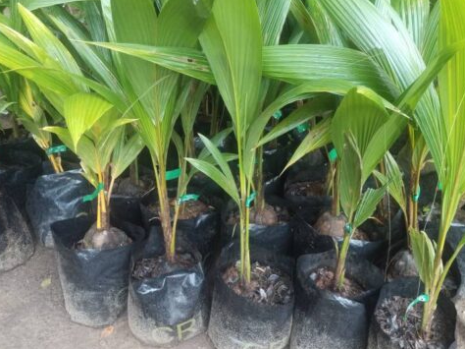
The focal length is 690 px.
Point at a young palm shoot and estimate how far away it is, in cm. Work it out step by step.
Pixel: (354, 165)
Endpoints: (340, 289), (362, 88)
Span in pixels = √((362 − 340)² + (289 − 88)²) = 202 px
Actual span ≈ 42.1 cm
Distance = focal length × actual span ÷ span in pixels = 690 × 42.1 ÷ 202 = 143.8 cm
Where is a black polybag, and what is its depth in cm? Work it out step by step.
Pixel: (167, 298)
Endpoints: (159, 227), (171, 345)
Span in pixels = √((171 − 159)² + (345 − 227)²) = 119 px
Actual span ≈ 29.9 cm
Distance = focal length × actual span ÷ span in pixels = 690 × 29.9 ÷ 119 = 173.4 cm
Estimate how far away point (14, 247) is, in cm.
204.8
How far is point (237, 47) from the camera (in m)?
1.344
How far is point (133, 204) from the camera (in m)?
2.057
